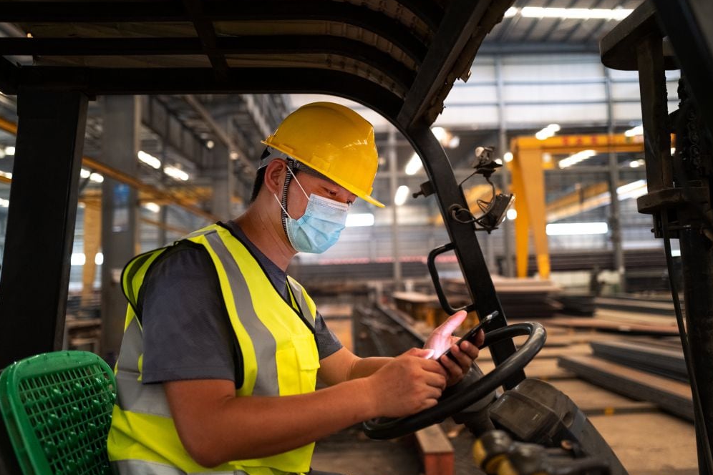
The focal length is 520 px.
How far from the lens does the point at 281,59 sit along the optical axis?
178 centimetres

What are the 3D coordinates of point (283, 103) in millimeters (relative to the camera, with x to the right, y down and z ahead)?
(-2469, -4566, 17699)

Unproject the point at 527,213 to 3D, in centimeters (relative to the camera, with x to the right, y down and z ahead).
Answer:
(385, -54, 1164)

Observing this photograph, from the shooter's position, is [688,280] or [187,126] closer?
[688,280]

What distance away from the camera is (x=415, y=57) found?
153 cm

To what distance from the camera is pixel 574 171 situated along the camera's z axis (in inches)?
751

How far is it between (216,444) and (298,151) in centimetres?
81

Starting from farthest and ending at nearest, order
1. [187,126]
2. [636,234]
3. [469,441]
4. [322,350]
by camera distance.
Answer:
[636,234] > [187,126] > [469,441] > [322,350]

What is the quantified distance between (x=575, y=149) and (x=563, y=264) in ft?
16.8

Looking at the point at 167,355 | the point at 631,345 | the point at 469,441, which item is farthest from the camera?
the point at 631,345

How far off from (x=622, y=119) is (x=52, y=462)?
19.6 meters

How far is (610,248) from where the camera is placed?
25833 mm

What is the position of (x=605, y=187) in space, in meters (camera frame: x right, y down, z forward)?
(10.24, -2.07, 21.26)

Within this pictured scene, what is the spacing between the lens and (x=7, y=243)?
1592 mm

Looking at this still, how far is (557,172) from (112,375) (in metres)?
21.3

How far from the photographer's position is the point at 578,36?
56.8ft

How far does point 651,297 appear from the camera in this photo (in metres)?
12.6

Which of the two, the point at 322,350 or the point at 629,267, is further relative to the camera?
the point at 629,267

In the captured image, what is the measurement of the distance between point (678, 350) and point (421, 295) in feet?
22.2

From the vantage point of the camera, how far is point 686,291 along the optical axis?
1517mm

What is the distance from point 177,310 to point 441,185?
3.44 ft

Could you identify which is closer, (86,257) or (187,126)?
(86,257)

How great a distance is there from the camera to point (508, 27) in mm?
16824
